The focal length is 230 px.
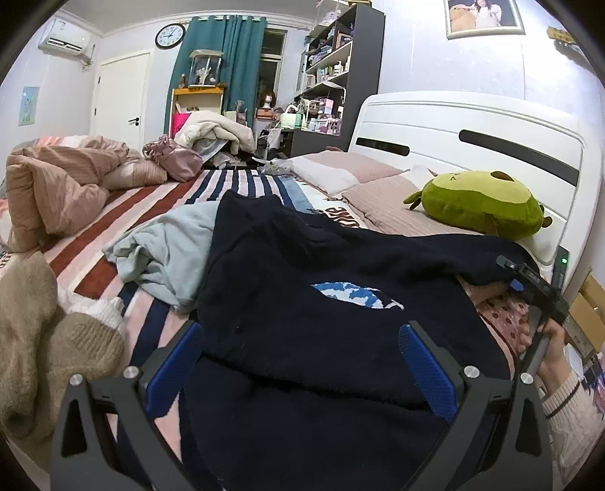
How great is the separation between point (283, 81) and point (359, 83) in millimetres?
1682

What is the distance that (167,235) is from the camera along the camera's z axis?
0.330m

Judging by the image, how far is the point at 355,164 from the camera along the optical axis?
106.6 cm

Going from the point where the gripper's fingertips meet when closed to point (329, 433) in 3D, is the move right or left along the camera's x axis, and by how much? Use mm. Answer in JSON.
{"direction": "right", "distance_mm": 27}

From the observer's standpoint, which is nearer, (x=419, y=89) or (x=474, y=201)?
(x=474, y=201)

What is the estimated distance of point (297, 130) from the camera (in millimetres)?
1397

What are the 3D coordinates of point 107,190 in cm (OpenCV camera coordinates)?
(-80.9, -27.5, 68.9)

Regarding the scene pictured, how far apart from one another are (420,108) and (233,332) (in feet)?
4.028

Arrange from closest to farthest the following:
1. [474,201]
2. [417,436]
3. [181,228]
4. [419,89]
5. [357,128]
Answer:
[417,436] < [181,228] < [474,201] < [419,89] < [357,128]

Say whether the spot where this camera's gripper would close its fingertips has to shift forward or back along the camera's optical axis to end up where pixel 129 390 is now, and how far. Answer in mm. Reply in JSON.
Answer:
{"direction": "back", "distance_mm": 78}

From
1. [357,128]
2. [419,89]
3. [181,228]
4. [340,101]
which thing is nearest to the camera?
[181,228]

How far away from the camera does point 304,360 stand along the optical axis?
0.228 meters

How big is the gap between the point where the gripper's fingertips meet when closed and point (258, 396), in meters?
0.125

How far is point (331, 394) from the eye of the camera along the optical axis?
0.201 m

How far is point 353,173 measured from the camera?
3.218 feet

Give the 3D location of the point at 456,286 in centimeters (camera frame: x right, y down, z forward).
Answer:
(27.7, 5.5, 34.4)

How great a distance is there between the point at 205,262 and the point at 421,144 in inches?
41.77

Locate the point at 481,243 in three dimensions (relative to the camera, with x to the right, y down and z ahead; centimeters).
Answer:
(37.8, -2.6, 38.0)

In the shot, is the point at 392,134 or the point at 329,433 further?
the point at 392,134

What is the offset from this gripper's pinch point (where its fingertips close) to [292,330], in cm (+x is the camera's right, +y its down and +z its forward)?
(-1.0, 5.5, 13.9)

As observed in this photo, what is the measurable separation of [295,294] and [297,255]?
79 millimetres

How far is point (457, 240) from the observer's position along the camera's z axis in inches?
15.75

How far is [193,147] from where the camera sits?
1511mm

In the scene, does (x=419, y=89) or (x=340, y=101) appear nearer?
(x=419, y=89)

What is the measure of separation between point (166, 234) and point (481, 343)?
1.721 feet

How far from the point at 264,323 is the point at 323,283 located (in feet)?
0.476

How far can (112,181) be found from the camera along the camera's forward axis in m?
0.684
